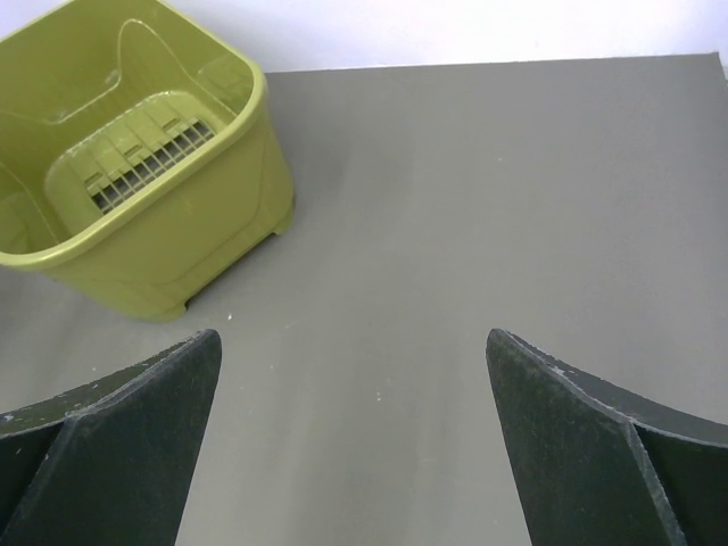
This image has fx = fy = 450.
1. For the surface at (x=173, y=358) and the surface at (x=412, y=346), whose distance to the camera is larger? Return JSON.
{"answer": "surface at (x=412, y=346)"}
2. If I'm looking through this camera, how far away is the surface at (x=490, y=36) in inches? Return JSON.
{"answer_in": 22.6}
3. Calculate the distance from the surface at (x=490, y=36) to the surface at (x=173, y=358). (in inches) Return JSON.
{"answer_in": 23.9}
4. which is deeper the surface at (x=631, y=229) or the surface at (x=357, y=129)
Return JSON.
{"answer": "surface at (x=357, y=129)"}
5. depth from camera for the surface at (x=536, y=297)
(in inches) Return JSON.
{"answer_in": 16.6}
